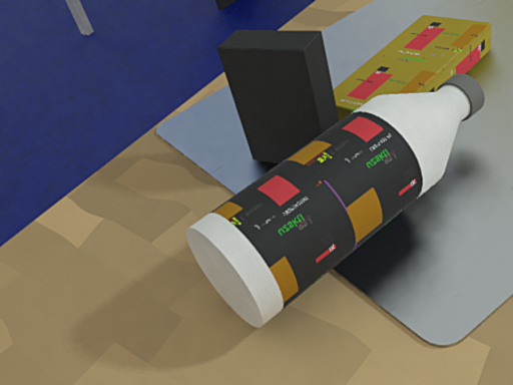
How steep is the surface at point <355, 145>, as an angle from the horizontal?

around 19°

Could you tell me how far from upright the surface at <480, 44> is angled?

around 0°

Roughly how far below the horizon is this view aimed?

around 38°

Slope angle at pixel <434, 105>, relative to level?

around 40°

